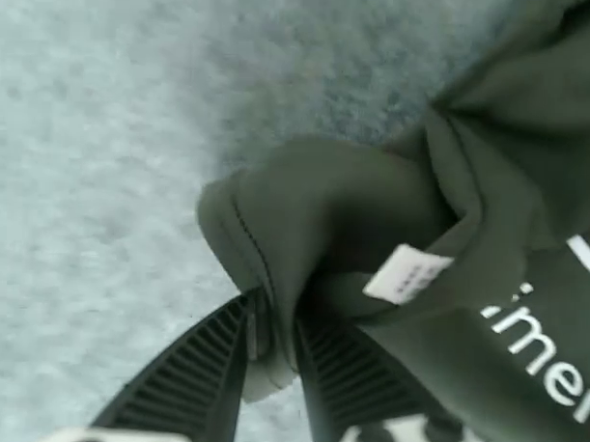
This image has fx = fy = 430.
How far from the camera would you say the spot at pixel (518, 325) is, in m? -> 0.133m
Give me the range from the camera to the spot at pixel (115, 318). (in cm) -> 18.0cm
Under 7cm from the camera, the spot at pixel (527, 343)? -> no
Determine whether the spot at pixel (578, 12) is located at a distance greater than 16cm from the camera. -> no
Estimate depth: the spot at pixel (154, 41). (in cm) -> 15.0cm
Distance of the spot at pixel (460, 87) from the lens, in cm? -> 12.7cm
